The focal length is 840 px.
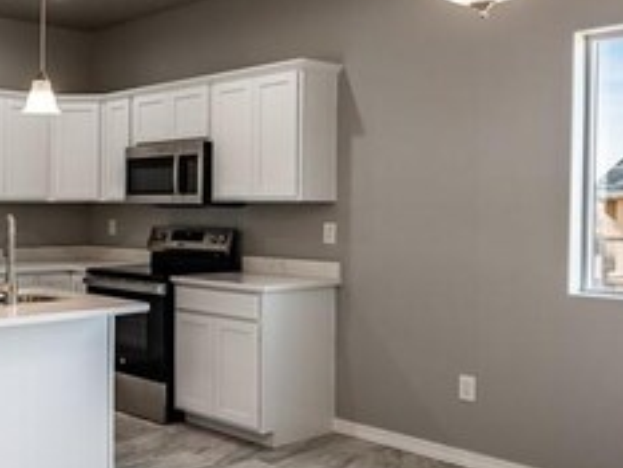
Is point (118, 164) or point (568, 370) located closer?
point (568, 370)

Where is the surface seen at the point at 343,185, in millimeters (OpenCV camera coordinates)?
(147, -271, 4944)

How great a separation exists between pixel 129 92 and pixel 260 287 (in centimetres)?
189

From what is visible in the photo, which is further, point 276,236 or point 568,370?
point 276,236

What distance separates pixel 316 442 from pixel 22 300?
6.40 ft

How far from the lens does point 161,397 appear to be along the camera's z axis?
16.0 feet

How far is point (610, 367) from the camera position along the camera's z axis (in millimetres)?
4079

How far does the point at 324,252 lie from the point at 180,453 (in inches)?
56.9

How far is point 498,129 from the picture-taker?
14.4 feet

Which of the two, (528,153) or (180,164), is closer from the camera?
(528,153)

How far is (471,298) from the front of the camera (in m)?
4.49

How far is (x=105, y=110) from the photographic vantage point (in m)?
5.73

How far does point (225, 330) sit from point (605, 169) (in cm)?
197

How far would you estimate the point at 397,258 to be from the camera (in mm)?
4751

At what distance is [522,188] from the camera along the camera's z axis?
4320 mm

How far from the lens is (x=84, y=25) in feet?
20.6

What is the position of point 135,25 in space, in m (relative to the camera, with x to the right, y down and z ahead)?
(-1.32, -1.56, 6.15)

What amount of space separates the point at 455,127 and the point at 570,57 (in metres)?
0.61

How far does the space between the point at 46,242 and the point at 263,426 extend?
2.57 meters

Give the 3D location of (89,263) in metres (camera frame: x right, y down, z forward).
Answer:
(-1.70, 0.22, 6.25)

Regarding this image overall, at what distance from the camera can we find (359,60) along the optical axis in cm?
487
